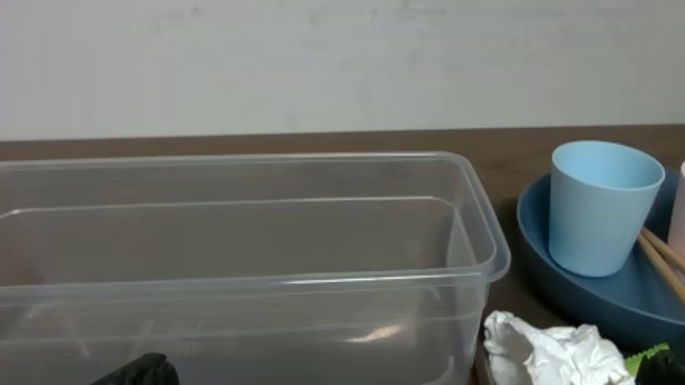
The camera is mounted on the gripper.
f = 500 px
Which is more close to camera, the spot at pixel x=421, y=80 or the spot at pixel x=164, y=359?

The spot at pixel x=164, y=359

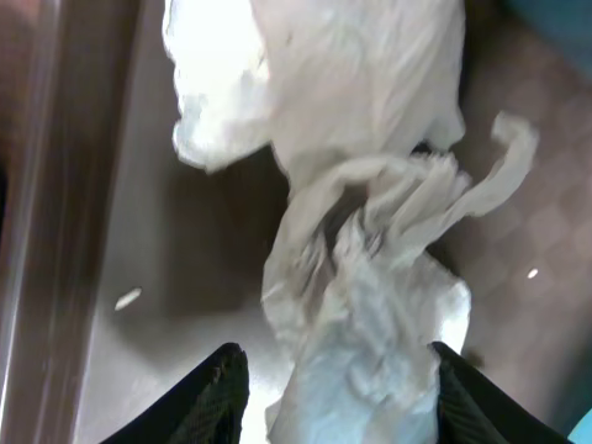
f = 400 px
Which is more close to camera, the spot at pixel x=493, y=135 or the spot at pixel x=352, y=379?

The spot at pixel x=352, y=379

